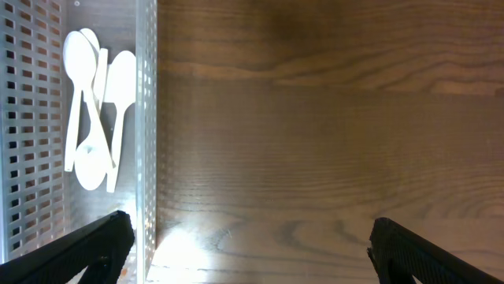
Prompt: The white spoon located at (x=121, y=78): still ahead of the fingertips after they advance 100 mm in the direction they face? Format: JSON
Response: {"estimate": true}

Prompt: gripper to the white spoon located at (x=121, y=78): go left or go right? Format: JSON
Response: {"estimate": "left"}

Prompt: What is the up/down distance the TCP must travel in the tool frame to align with the white spoon located at (x=121, y=78) in mm? Format: JSON Positive means down.
Response: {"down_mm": -13}

